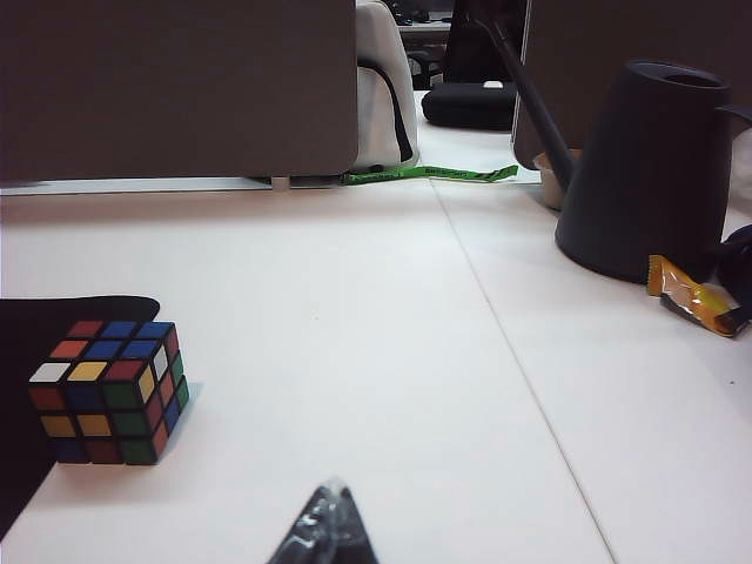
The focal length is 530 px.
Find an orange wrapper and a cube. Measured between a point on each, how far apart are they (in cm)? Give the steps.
Orange wrapper: pixel (696, 297), depth ≈ 43.7 cm
Cube: pixel (109, 394), depth ≈ 27.4 cm
Offset in the image plane ≈ 39.7 cm
Depth offset = 43.7 − 27.4 = 16.3 cm
Total distance = √(offset in the image plane² + depth offset²) = √(39.7² + 16.3²) = 42.9 cm
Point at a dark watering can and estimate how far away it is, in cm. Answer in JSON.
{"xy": [652, 165], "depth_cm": 44.8}
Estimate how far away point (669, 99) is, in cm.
42.7
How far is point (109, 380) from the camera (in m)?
0.271
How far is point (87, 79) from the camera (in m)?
0.608
